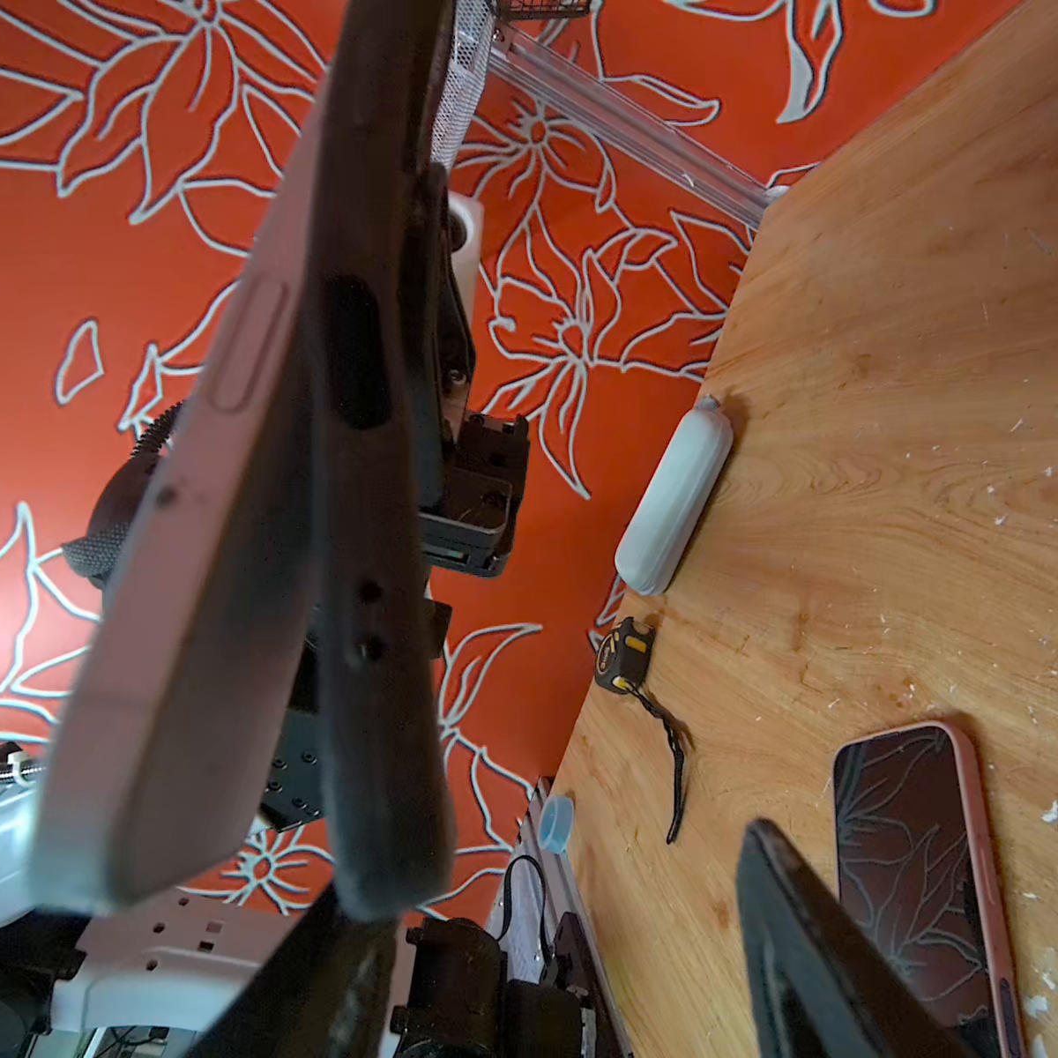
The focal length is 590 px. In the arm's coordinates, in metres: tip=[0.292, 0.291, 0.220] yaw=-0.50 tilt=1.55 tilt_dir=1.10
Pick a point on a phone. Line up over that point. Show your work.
Phone: pixel (912, 835)
Going straight down, the gripper lands: right of the image
Gap right in the image: about -0.070 m
Gap up in the image: about 0.104 m
Image right, in the arm's axes = (cos(yaw), sin(yaw)) = (cos(-0.50), sin(-0.50)) = (0.878, -0.479)
Image up, in the arm's axes = (-sin(yaw), cos(yaw)) = (0.479, 0.878)
Move = gap right * image right + gap up * image up = -0.070 * (0.878, -0.479) + 0.104 * (0.479, 0.878) = (-0.012, 0.125) m
New position = tip + move = (0.292, 0.291) + (-0.012, 0.125) = (0.280, 0.416) m
Length of the move = sqrt((-0.012)^2 + 0.125^2) = 0.126 m
Lined up already (within 0.02 m)? 0.126 >= 0.02, so no
